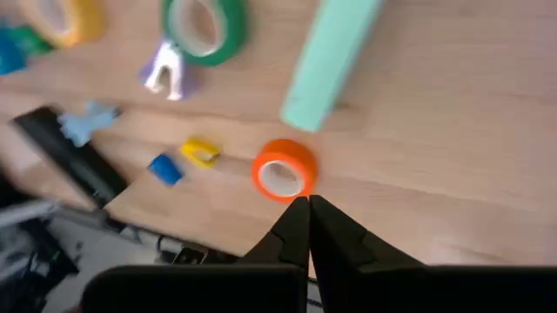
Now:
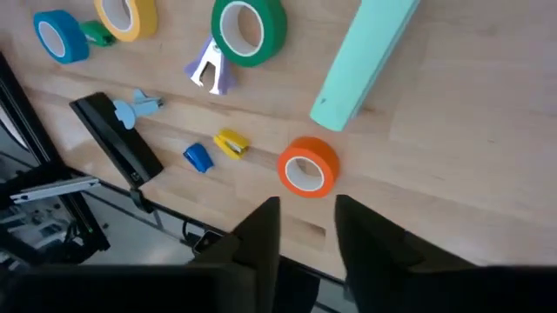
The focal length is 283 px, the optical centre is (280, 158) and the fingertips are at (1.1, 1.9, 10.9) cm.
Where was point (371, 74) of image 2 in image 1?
[341, 68]
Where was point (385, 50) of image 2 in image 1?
[353, 42]
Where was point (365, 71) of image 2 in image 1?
[335, 65]
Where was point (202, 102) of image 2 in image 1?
[163, 109]
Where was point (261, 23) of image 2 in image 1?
[217, 18]
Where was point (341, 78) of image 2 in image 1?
[312, 74]
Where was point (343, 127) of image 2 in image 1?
[317, 126]
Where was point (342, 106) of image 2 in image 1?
[314, 104]
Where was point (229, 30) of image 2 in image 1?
[182, 29]
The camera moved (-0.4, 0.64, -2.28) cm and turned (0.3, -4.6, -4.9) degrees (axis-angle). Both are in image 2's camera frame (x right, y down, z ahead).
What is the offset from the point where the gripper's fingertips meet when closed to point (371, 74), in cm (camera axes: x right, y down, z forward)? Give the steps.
In image 1: (341, 68)
Lens distortion: small
Corrected for the turn = (341, 68) rotated by (-0.3, 4.6, 4.9) degrees = (373, 74)
Parallax in x = 373 - 371 = 2 px, too small to triangulate
Estimated depth ~ 18.3 cm
Right of the camera = (x - centre x) * depth / focal length = (371 - 280) * 18.3 / 283 = 5.9 cm
Down from the camera = (y - centre y) * depth / focal length = (74 - 158) * 18.3 / 283 = -5.4 cm
Offset = (right, down, depth) - fingertips = (5.9, -5.4, 18.3) - (1.1, 1.9, 10.9) = (4.8, -7.3, 7.4) cm
Between the fingers? no
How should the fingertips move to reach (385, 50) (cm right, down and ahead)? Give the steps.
In image 1: (353, 42)
Lens distortion: small
Corrected for the turn = (353, 42) rotated by (-0.3, 4.6, 4.9) degrees = (388, 49)
Parallax in x = 388 - 385 = 3 px, too small to triangulate
Estimated depth ~ 17.5 cm
Right of the camera = (x - centre x) * depth / focal length = (385 - 280) * 17.5 / 283 = 6.5 cm
Down from the camera = (y - centre y) * depth / focal length = (50 - 158) * 17.5 / 283 = -6.7 cm
Offset = (right, down, depth) - fingertips = (6.5, -6.7, 17.5) - (1.1, 1.9, 10.9) = (5.4, -8.6, 6.6) cm
Between the fingers? no
